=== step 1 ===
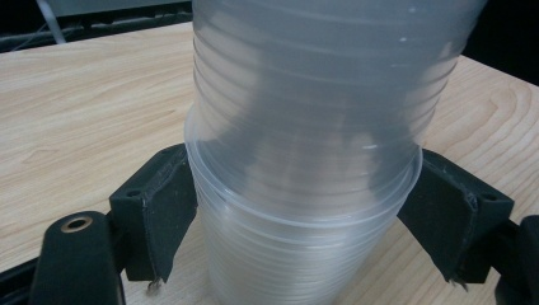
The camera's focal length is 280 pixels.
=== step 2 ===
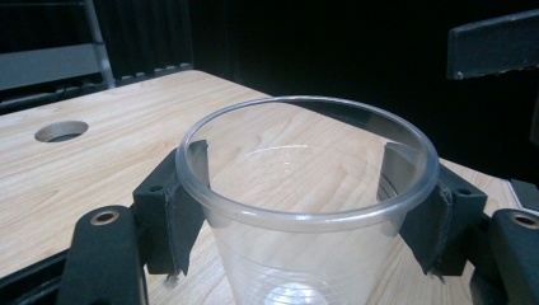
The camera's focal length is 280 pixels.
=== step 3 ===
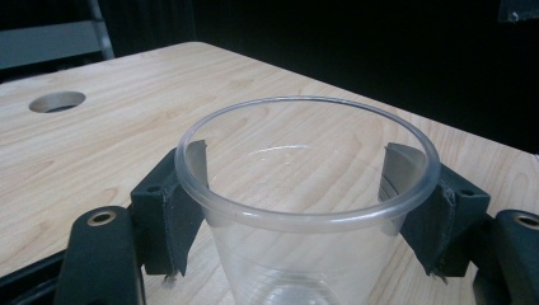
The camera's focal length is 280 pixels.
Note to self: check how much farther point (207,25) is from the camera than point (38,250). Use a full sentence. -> The additional distance from the camera to point (207,25), beyond point (38,250), is 1135mm.
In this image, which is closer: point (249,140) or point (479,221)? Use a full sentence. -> Between point (249,140) and point (479,221), the one that comes first in depth is point (479,221).
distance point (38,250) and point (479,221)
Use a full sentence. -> As the crow flies, point (38,250) to point (479,221) is 203mm.
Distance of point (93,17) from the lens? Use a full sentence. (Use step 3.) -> The range from the camera to point (93,17) is 1361mm.
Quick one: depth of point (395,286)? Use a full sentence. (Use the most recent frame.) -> Point (395,286) lies at roughly 146mm from the camera.
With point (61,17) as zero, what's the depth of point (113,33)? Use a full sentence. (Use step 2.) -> Point (113,33) is more remote from the camera than point (61,17) by 312mm.
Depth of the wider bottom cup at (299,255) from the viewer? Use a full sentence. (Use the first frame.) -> The distance from the camera to the wider bottom cup at (299,255) is 76mm.
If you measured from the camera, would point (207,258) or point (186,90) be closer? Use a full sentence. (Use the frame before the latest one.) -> Of point (207,258) and point (186,90), the one in front from the camera's view is point (207,258).
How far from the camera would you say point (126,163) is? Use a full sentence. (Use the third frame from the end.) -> Looking through the camera, point (126,163) is about 200mm away.
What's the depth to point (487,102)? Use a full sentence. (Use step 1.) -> Along the camera's viewing axis, point (487,102) is 299mm out.
